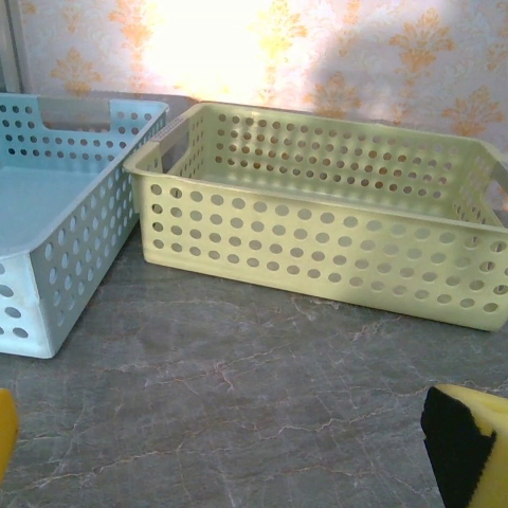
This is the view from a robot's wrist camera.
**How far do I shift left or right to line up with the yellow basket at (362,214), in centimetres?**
Roughly 9 cm right for the yellow basket at (362,214).

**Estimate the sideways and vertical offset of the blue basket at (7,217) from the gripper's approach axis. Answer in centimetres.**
To center the blue basket at (7,217) on the tool axis, the gripper moves 19 cm left and 6 cm down.

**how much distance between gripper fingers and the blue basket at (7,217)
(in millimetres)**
I estimate 351 mm.

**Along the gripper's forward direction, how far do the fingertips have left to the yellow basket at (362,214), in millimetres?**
I'd say 179 mm.

